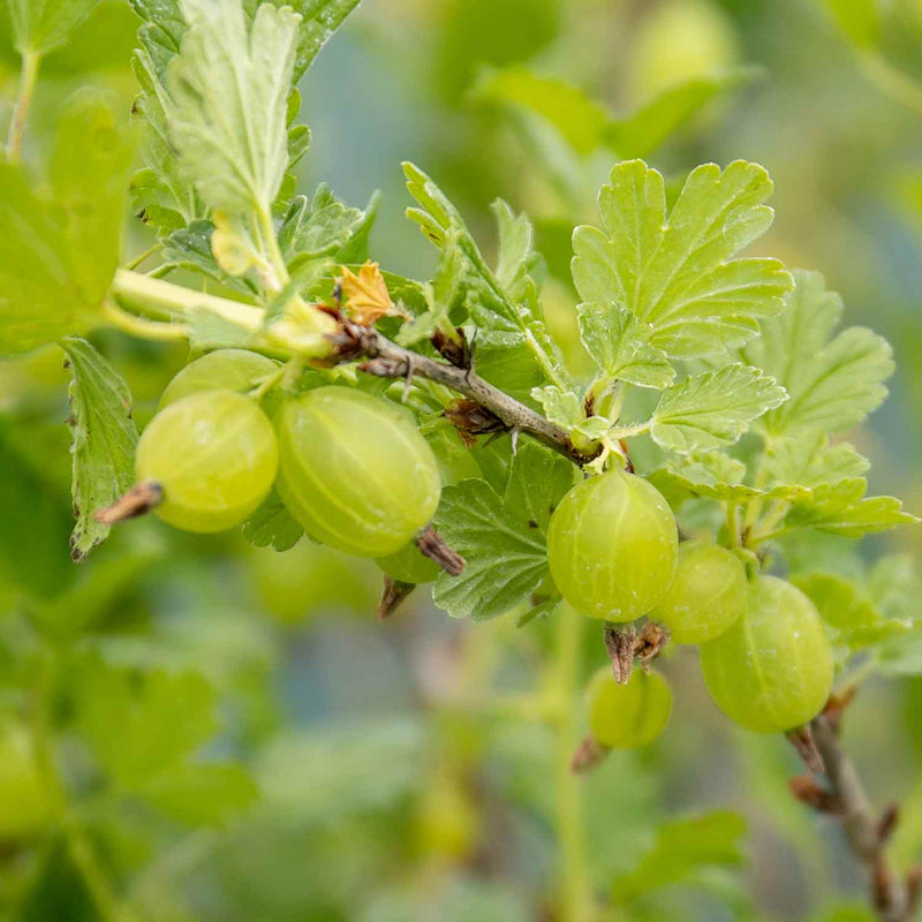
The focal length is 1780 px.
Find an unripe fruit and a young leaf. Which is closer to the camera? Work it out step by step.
Unripe fruit: at (355, 470), depth ≈ 17.9 cm
Young leaf: at (98, 440), depth ≈ 20.0 cm
Comparison: 17.9 < 20.0
Closer to the camera: unripe fruit
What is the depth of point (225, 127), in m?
0.18
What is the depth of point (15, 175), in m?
0.17
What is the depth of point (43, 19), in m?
0.21
